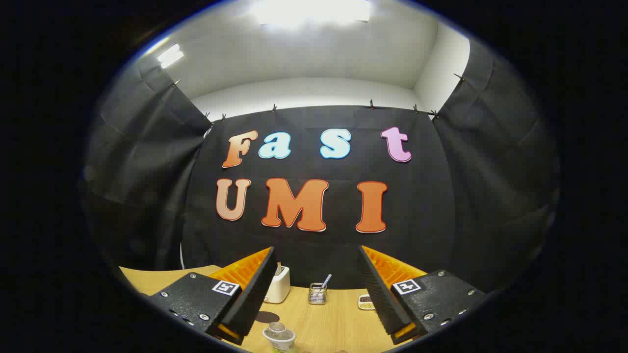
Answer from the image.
> how far away is the point at [382, 225] from the camera in this shot
Reply in plain English.
From the viewpoint of this photo, the point at [382, 225] is 0.716 m away.
> Please give distance of the point at [308, 64] from the point at [382, 225]. Reply in plain English.
The distance separating the point at [308, 64] and the point at [382, 225] is roughly 2.402 m.
> For the log: distance between the point at [284, 230] and the point at [292, 295]? Reply in plain English.
The estimated distance from the point at [292, 295] to the point at [284, 230] is 0.392 m.
> Give the 3D distance separating the point at [219, 253] and the point at [222, 258]. Reply in plain English.
The real-world distance between the point at [219, 253] and the point at [222, 258] is approximately 0.042 m.
> How far away from the viewer does the point at [219, 253] sit? Reply in plain English.
Seen from the camera, the point at [219, 253] lies at a depth of 0.798 m.
> So how much further back is the point at [215, 96] than the point at [284, 230], then? Reply in plain English.
Taking the point at [284, 230] as the reference, the point at [215, 96] is farther away by 1.272 m.
> What is the distance between the camera and the point at [292, 295]? Reply in plain English.
The distance between the lens and the point at [292, 295] is 0.550 m.
